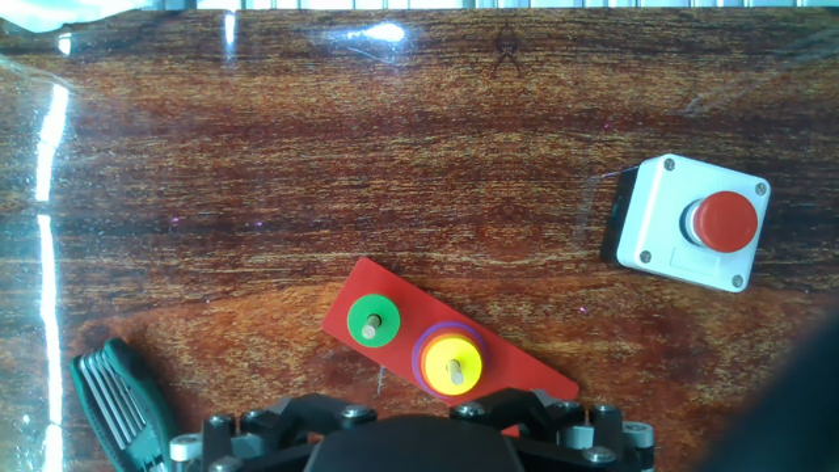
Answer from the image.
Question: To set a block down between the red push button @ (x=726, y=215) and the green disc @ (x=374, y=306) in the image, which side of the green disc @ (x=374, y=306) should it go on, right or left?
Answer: Right

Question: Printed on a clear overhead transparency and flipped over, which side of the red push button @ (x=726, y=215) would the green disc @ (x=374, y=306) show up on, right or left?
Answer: Right

